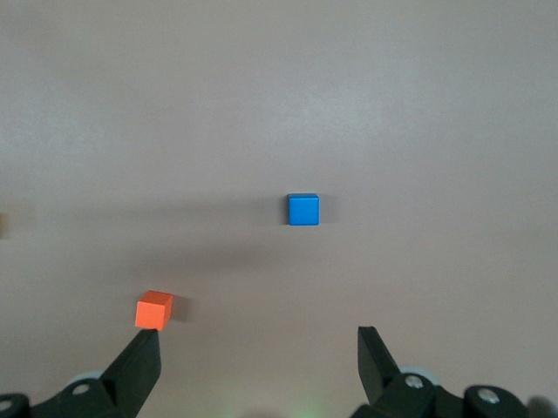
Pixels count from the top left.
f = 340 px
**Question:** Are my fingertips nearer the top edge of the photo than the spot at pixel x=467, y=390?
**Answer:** Yes.

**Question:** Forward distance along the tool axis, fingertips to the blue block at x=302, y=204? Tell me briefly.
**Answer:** About 0.407 m.

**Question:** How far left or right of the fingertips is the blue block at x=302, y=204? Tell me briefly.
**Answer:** Just about 0.051 m right.

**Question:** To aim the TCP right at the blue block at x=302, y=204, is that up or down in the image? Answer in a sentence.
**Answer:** Go up.

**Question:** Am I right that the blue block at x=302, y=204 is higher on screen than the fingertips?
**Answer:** Yes.

